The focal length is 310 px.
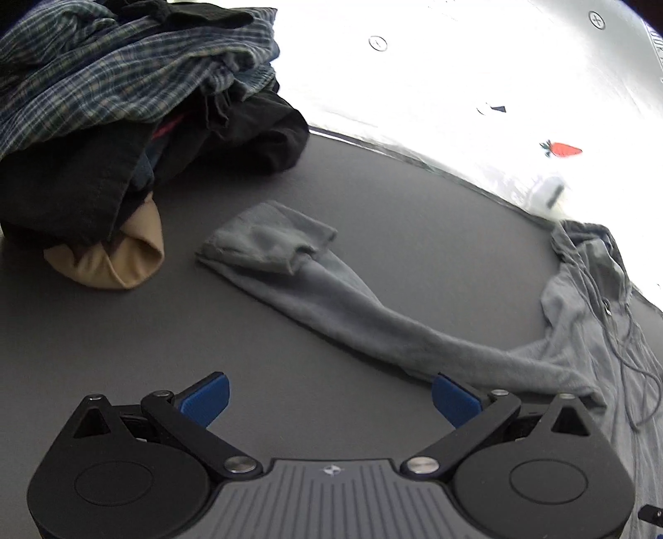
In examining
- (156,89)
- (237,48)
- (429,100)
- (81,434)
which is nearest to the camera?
(81,434)

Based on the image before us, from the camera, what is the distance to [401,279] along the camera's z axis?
290mm

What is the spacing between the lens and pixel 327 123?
479 mm

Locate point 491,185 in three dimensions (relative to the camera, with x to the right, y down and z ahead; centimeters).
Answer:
(28.3, -20.1, 46.2)

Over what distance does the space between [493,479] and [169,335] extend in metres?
0.22

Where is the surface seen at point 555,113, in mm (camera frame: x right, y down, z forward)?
(337, -279, 302)

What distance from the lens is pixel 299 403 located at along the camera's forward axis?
19.4 cm

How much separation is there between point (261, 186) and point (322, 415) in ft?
0.89

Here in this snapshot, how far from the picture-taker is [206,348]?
0.20m

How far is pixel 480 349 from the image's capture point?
207 millimetres

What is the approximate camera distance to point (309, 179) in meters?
0.38

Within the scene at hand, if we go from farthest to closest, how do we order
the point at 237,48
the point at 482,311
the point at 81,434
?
the point at 482,311 → the point at 237,48 → the point at 81,434

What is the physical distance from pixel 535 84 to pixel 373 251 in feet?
1.20

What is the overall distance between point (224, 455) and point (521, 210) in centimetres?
59.4

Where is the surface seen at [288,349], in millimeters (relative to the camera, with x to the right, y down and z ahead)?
(-30, 35, 219)

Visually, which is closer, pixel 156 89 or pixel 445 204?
pixel 156 89

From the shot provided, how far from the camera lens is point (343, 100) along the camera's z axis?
0.44 metres

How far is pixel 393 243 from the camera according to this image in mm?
324

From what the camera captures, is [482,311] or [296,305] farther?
[482,311]

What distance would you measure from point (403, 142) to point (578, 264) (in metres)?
0.36

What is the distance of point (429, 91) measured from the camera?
380mm

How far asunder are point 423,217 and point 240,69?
0.28 m

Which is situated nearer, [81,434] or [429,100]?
[81,434]
